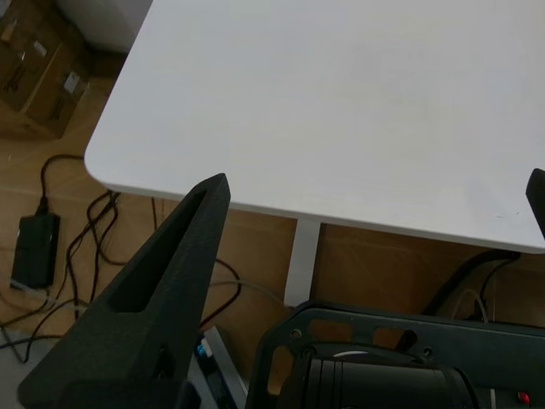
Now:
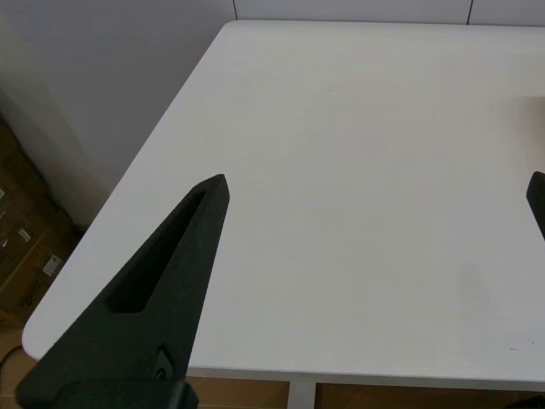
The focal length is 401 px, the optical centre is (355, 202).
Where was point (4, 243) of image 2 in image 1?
[22, 55]
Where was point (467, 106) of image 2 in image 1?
out of view
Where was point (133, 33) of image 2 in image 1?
out of view
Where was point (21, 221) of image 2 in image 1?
[34, 33]
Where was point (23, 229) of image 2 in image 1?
[37, 42]
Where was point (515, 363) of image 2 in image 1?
[500, 227]
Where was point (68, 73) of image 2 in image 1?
out of view
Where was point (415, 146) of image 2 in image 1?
[450, 7]
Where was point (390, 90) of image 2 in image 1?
out of view
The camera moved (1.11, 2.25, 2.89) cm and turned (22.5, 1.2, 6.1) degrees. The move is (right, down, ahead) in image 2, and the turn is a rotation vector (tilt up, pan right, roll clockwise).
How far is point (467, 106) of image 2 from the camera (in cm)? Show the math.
In image 1: out of view, so can't triangulate
Estimated depth ≈ 49.4 cm
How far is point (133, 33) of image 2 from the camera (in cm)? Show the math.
In image 1: out of view, so can't triangulate
Estimated depth ≈ 69.1 cm
